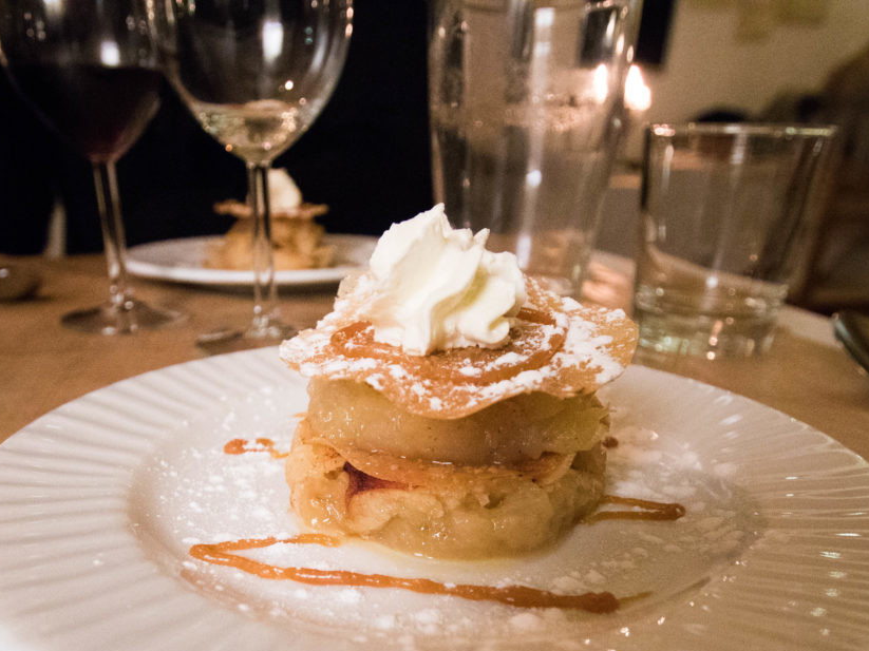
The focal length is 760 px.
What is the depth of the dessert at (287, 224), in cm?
43.2
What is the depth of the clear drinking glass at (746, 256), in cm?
33.5
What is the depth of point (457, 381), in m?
0.199
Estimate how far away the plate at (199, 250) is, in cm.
43.7
